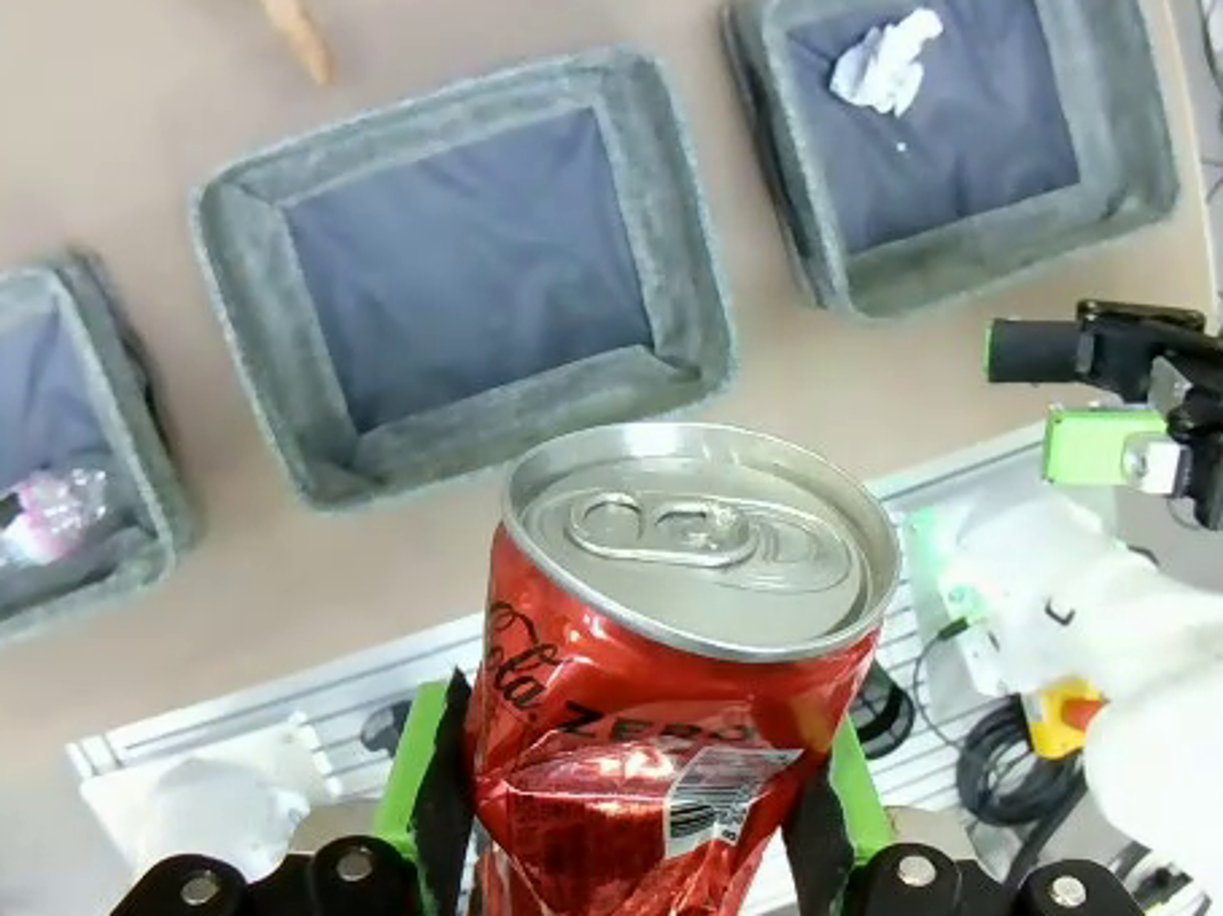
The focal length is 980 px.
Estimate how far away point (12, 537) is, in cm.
57.4
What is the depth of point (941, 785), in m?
0.986
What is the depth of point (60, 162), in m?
0.554
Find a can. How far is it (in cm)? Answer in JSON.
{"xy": [664, 701], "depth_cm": 11.1}
